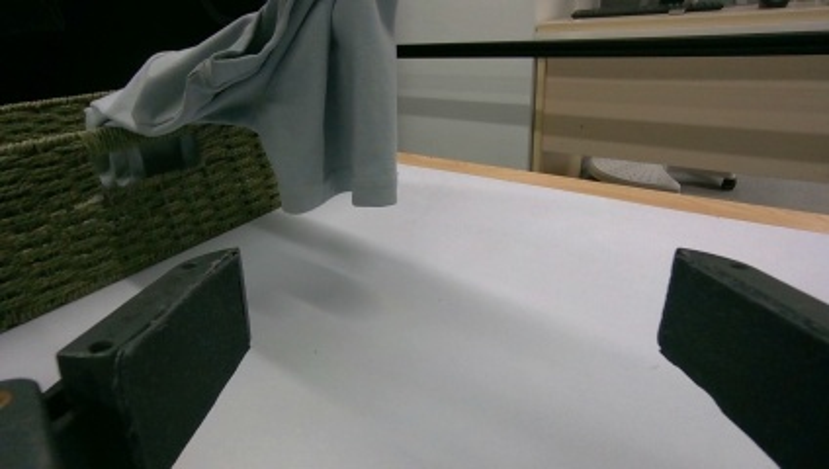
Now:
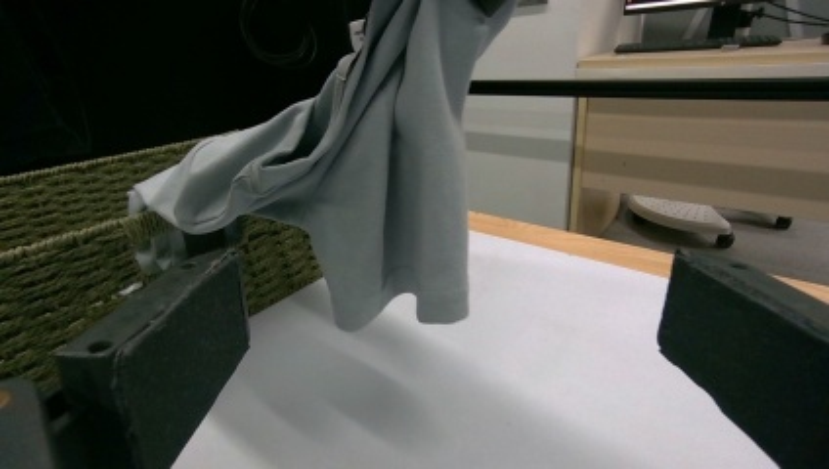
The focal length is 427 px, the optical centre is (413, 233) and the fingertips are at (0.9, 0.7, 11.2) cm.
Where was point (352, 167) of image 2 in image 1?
[296, 67]
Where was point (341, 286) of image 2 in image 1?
[285, 173]
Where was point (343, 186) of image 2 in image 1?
[287, 85]
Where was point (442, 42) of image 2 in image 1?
out of view
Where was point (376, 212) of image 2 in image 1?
[314, 104]
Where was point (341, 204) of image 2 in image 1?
[286, 101]
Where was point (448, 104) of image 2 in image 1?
[378, 12]
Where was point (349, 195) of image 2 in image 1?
[293, 93]
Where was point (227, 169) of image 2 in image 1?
[182, 73]
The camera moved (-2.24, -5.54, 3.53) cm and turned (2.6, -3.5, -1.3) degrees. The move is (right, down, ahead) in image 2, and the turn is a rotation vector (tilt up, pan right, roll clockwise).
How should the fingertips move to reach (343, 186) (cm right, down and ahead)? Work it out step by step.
Same point in image 1: (287, 85)
Lens distortion: small
Corrected for the turn = (287, 85) rotated by (-2.6, 3.5, 1.3) degrees = (320, 106)
Parallax in y = 106 - 186 = -80 px
Pixels from centre = 106 - 233 = -127 px
Depth = (focal length · move down - pixels from centre · move ahead) / parallax = (427 · (-5.54) - (-127) · 3.53) / (-80) = (-2365.58 - (-448.31)) / (-80) = -1917.27 / (-80) = 24.0 cm
Right of the camera = (x - centre x) · depth / focal length = (343 - 413) · 24.0 / 427 = -3.9 cm
Down from the camera = (y - centre y) · depth / focal length = (186 - 233) · 24.0 / 427 = -2.6 cm
From the fingertips = (right, down, depth) - fingertips = (-3.9, -2.6, 24.0) - (0.9, 0.7, 11.2) = (-4.8, -3.3, 12.8) cm
Between the fingers? no
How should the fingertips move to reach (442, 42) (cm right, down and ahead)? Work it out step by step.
Same point in image 1: out of view, so can't triangulate
Depth by eye ≈ 19.7 cm
Right of the camera = (x - centre x) · depth / focal length = (442 - 413) · 19.7 / 427 = 1.3 cm
Down from the camera = (y - centre y) · depth / focal length = (42 - 233) · 19.7 / 427 = -8.8 cm
From the fingertips = (right, down, depth) - fingertips = (1.3, -8.8, 19.7) - (0.9, 0.7, 11.2) = (0.4, -9.5, 8.5) cm
Between the fingers? no
